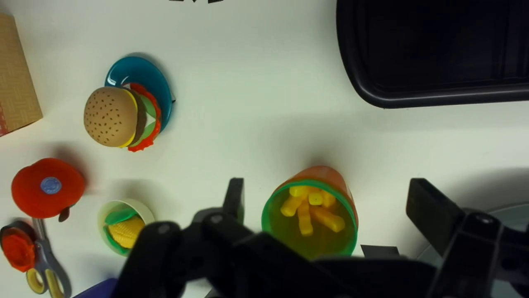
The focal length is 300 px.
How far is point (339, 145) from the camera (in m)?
0.31
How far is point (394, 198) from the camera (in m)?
0.31
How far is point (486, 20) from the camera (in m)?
0.25
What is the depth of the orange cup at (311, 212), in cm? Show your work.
Actual size ≈ 7.7 cm
Edge pixels: (261, 218), (355, 208)
Size in the image = √((355 − 261)² + (218 − 208)²) = 95 px
Distance from the camera = focal length × actual size / size in the image = 300 × 7.7 / 95 = 24.3 cm
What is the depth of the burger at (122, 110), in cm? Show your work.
Actual size ≈ 6.6 cm
Edge pixels: (122, 85), (122, 147)
Size in the image = 147 − 85 = 62 px
Distance from the camera = focal length × actual size / size in the image = 300 × 6.6 / 62 = 31.9 cm
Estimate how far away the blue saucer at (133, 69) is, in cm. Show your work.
Actual size ≈ 8.9 cm
Edge pixels: (114, 63), (171, 109)
Size in the image = √((171 − 114)² + (109 − 63)²) = 73 px
Distance from the camera = focal length × actual size / size in the image = 300 × 8.9 / 73 = 36.6 cm
